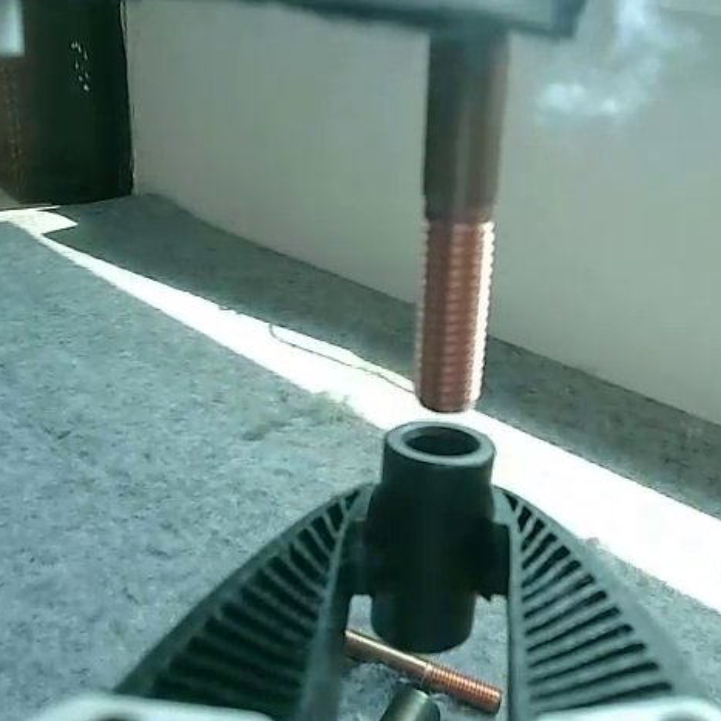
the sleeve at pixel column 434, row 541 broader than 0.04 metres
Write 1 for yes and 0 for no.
0
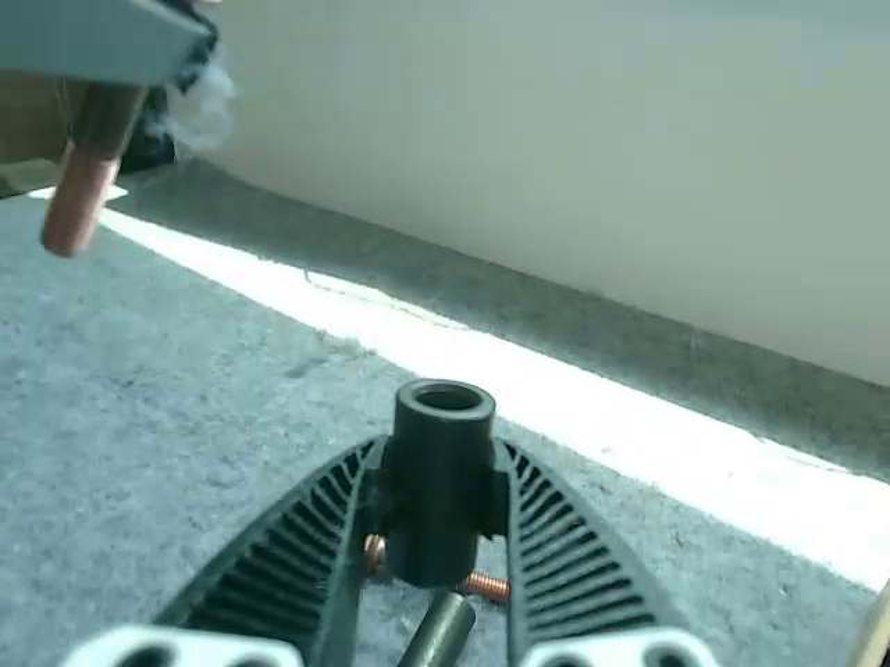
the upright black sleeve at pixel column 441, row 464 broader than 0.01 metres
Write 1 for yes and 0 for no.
1
